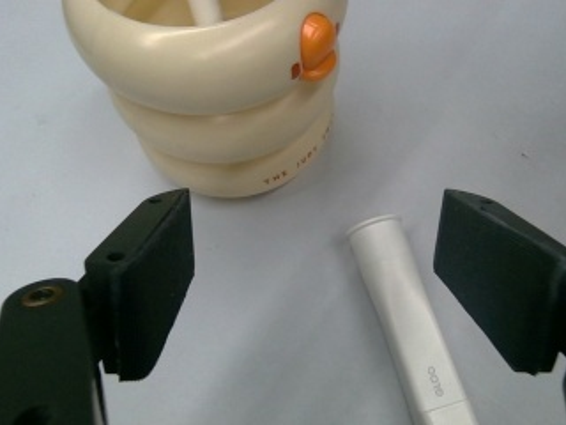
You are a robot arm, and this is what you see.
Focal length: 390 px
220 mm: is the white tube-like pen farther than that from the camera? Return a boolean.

False

